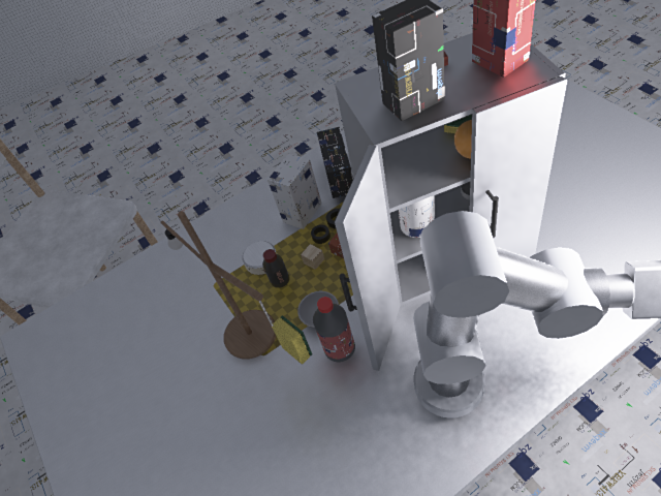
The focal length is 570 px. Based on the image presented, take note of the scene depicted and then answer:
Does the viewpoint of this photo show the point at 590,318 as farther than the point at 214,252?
No

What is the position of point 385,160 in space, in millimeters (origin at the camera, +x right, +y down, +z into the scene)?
(108, -171, 1107)

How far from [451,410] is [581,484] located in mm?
792

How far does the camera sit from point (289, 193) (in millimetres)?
1372

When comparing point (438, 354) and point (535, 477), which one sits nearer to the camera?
point (438, 354)

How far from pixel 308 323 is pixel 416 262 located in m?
0.29

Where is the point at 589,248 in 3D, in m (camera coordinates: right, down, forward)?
(0.597, 0.001, 1.287)

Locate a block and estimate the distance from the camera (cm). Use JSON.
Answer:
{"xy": [312, 256], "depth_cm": 136.5}

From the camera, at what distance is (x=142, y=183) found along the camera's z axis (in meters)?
2.72

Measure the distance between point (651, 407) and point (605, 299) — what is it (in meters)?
1.01

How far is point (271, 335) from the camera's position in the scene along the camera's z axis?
1278mm

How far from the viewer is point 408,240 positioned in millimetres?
1178

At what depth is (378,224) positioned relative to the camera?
990mm

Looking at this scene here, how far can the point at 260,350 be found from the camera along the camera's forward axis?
1258 millimetres

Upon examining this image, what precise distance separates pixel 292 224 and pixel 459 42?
2.112ft

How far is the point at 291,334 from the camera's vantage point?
104.9 centimetres

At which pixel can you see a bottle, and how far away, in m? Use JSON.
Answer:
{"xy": [334, 330], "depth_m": 1.122}

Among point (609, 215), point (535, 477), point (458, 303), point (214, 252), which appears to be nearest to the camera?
point (458, 303)

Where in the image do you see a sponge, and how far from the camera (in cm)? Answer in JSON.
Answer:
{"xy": [291, 339], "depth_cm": 104.2}

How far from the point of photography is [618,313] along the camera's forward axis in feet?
3.86
